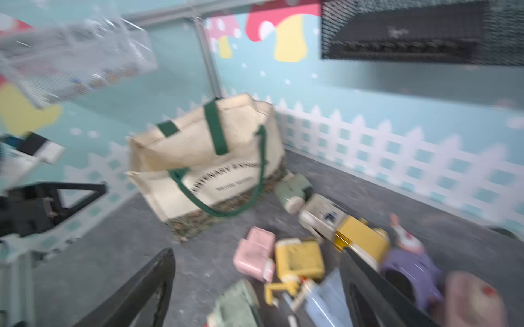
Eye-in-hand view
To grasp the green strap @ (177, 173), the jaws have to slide left.
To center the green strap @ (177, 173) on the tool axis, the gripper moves 15 centimeters left and 8 centimeters down.
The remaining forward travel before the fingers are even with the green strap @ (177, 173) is 22 centimeters.
